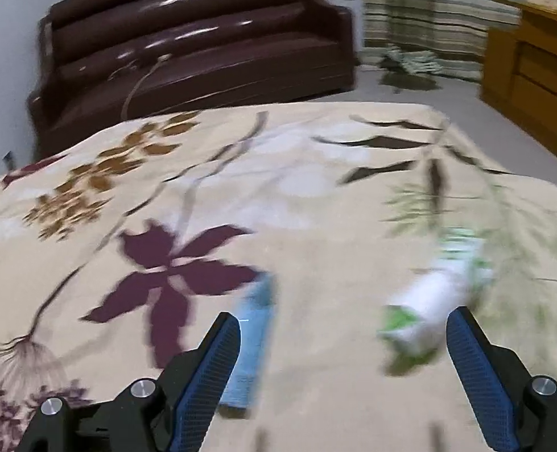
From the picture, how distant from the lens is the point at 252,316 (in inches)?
7.07

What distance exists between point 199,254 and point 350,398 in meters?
0.137

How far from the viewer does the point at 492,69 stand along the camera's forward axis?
5.144 ft

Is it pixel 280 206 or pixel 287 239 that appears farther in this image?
pixel 280 206

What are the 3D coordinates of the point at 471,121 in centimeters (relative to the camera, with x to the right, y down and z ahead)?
(99.6, -56.0, 157.4)

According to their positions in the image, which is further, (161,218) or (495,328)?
(161,218)

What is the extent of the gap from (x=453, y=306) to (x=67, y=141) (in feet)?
6.134

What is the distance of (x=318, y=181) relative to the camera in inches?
10.97

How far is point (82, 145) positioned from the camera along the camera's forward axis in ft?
1.609

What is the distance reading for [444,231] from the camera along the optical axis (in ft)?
0.714

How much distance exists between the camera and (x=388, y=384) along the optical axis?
15.0cm

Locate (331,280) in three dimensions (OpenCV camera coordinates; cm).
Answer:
(3.1, 3.2, 20.5)

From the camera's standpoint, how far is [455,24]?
5.951 ft

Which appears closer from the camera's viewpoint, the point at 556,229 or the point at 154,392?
the point at 154,392

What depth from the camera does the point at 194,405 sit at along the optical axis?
0.076 metres

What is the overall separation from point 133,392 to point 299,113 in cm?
40.5

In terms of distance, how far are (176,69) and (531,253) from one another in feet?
6.284

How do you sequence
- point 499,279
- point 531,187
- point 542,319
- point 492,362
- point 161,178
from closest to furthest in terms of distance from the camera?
point 492,362, point 542,319, point 499,279, point 531,187, point 161,178

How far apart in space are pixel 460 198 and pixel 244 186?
6.75 inches

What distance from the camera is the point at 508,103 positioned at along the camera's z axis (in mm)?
1522

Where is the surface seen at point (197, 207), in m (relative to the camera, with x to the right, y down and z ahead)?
(-0.065, -0.014, 0.275)

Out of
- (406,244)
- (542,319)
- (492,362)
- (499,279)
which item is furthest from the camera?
(406,244)

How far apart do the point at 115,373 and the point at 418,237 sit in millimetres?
208
